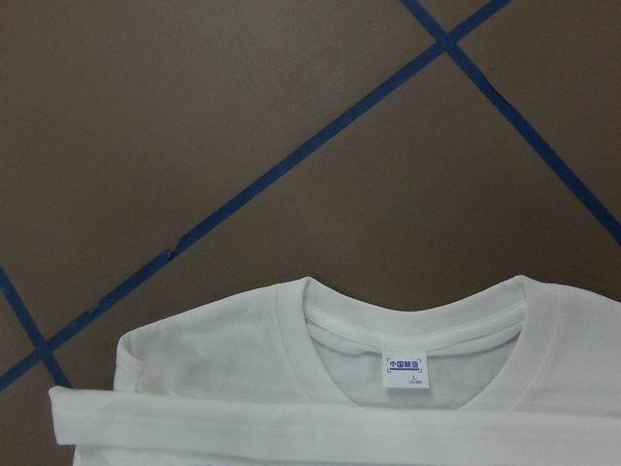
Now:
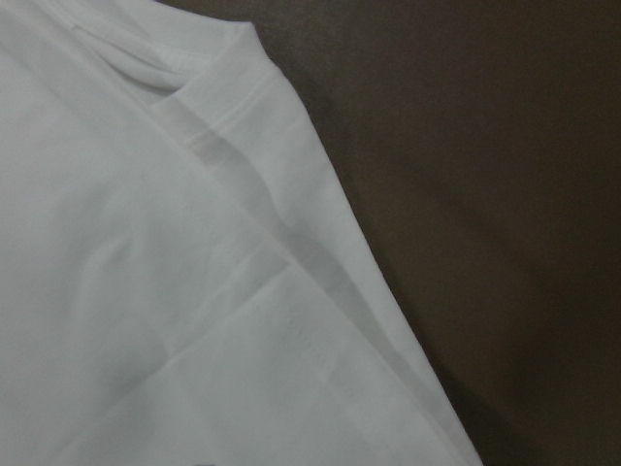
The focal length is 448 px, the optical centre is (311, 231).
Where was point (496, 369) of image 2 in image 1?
out of view
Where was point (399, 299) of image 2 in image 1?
out of view
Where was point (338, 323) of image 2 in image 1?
out of view
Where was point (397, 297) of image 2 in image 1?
out of view
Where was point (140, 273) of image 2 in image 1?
out of view
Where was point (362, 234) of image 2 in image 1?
out of view
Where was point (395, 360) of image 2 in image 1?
out of view
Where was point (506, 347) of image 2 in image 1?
out of view
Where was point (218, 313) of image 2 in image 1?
out of view
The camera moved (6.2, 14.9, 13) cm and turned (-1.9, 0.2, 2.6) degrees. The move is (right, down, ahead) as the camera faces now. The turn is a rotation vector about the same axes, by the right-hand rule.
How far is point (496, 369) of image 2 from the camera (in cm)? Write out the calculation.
Same point in image 1: out of view, so can't triangulate
Depth by eye ≈ 16.2 cm
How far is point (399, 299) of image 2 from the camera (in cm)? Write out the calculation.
Same point in image 1: out of view, so can't triangulate
Depth by eye ≈ 17.0 cm
